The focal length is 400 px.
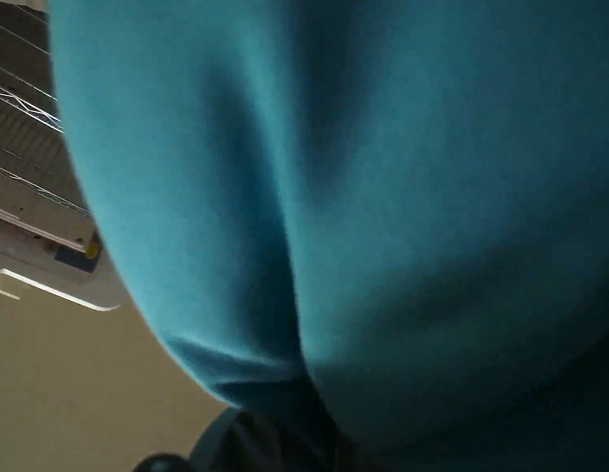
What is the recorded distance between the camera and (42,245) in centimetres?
87.4

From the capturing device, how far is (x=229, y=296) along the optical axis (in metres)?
0.081

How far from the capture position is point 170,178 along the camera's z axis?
7.4 cm

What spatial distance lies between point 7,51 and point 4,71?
5.5 cm

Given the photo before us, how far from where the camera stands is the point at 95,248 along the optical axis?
3.098ft

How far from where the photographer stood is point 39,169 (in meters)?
0.868

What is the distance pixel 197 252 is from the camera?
79 millimetres

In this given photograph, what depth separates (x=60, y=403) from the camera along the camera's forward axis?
4.912 ft

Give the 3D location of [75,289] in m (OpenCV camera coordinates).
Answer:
(-0.535, 0.117, 0.888)

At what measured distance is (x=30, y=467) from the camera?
1.371m

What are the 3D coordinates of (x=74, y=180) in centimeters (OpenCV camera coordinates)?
(-54.4, -13.8, 92.0)

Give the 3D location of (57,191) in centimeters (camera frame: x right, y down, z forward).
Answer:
(-56.3, -11.0, 87.8)

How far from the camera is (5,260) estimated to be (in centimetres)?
81.0
